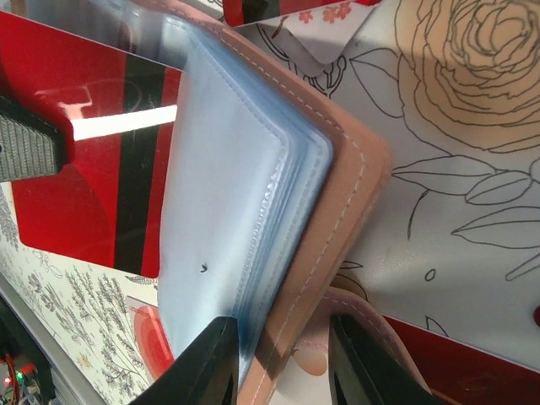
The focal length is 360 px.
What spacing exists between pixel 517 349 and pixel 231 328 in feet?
0.20

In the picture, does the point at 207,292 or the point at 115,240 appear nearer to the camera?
the point at 207,292

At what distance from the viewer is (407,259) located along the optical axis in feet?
0.26

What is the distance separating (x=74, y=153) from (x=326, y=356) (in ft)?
0.32

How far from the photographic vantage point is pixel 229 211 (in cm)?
8.8

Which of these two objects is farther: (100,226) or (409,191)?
(100,226)

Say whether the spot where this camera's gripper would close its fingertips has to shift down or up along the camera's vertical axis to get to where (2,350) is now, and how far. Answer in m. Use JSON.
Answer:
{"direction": "down", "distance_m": 0.113}

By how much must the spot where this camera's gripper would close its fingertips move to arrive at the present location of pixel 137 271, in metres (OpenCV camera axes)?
(-0.054, -0.009, 0.041)

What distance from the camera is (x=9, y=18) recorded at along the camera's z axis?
9.8cm

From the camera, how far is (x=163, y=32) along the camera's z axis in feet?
0.32

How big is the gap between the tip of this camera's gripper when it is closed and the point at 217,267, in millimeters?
26

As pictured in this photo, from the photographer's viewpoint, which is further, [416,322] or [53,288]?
[53,288]

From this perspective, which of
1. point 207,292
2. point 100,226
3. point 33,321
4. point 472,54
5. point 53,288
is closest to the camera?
point 472,54

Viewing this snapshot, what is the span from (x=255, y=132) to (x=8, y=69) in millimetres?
80

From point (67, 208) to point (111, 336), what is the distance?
0.12 meters

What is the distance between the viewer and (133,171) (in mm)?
116

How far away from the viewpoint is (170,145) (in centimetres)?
11.1

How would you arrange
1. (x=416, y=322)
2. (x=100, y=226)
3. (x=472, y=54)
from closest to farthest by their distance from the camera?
(x=472, y=54), (x=416, y=322), (x=100, y=226)

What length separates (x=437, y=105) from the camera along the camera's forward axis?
6.6 cm

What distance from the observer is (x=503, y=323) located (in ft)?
0.23

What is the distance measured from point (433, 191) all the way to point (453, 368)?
1.60 inches

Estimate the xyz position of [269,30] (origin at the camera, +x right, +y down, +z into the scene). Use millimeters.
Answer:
(0, -39, 83)

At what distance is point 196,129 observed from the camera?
0.317 feet

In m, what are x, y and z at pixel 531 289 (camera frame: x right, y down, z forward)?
(0.048, 0.016, 0.064)

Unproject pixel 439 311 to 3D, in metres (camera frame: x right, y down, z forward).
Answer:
(0.037, 0.024, 0.077)

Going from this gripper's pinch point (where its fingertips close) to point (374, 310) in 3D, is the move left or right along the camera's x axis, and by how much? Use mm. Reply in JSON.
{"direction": "right", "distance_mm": 20}
